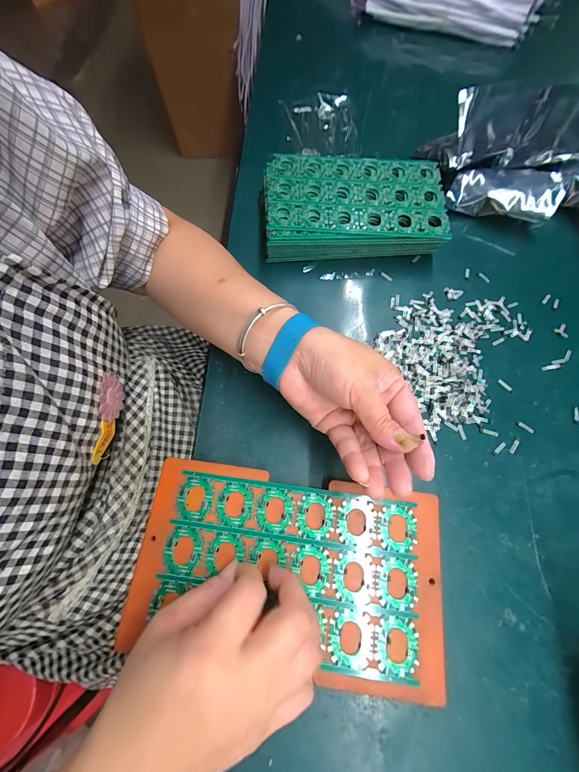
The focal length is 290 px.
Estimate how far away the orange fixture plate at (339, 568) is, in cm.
23.7
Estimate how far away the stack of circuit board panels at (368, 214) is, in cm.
35.8
